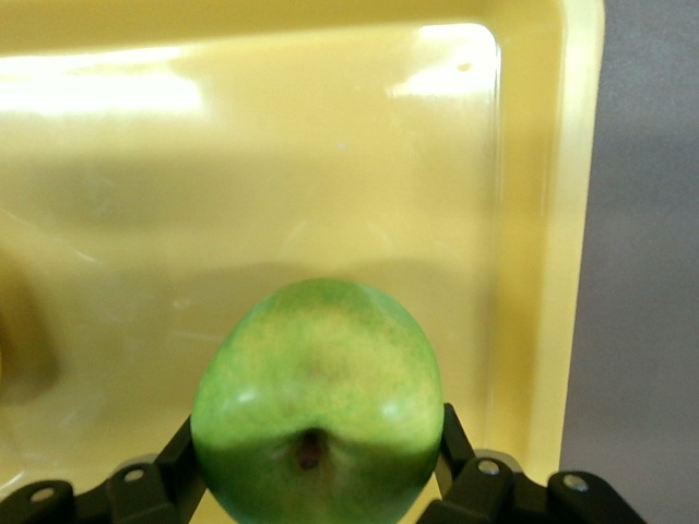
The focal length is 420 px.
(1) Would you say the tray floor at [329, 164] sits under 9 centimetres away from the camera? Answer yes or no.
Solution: No
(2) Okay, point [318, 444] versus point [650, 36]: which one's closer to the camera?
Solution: Point [318, 444]
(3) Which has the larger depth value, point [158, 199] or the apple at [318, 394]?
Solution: Point [158, 199]
